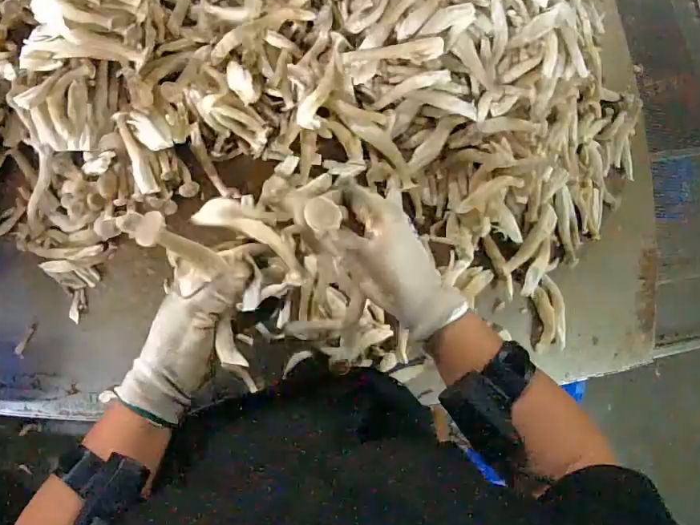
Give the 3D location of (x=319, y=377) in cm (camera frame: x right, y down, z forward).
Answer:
(-3.1, 13.3, 56.2)

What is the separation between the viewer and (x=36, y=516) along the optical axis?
0.29m

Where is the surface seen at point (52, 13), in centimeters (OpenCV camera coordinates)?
(-25.7, -23.2, 34.7)

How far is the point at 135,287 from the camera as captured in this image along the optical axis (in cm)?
51.9

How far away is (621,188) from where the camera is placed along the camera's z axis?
654 millimetres

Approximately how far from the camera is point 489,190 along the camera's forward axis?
0.53 metres

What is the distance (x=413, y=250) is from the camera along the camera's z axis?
37.4 cm

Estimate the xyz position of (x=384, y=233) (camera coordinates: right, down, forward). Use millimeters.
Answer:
(27, -22, 380)

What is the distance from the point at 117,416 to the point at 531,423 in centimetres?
33.0

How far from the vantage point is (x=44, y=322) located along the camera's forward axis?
1.612 ft

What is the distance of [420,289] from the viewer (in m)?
0.37

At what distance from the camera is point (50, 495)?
0.30 metres

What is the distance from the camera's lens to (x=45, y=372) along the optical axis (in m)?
0.50
